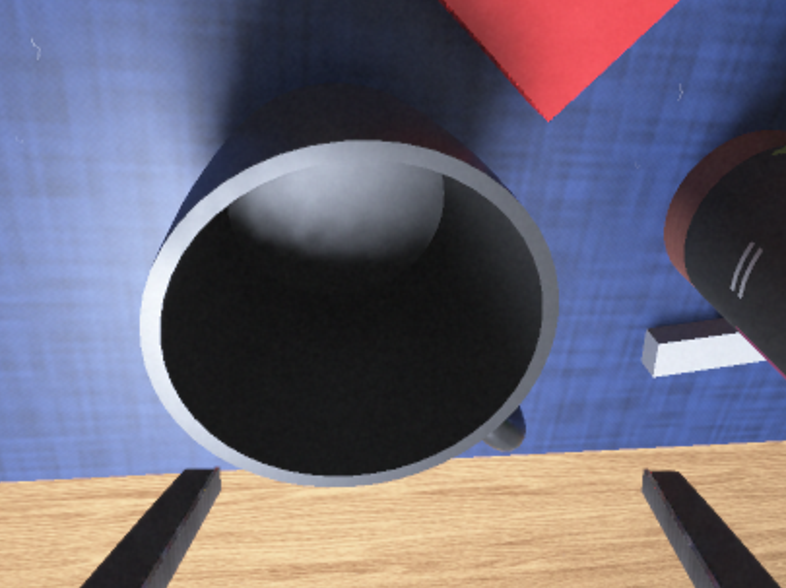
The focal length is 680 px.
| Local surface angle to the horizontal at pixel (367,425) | 86 degrees |
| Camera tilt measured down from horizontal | 57 degrees |
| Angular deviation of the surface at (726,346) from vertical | 90 degrees |
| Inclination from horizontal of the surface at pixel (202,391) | 87 degrees |
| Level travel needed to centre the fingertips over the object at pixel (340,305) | 0.01 m |
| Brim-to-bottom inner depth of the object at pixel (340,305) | 0.08 m |
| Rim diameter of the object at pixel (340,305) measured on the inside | 0.09 m |
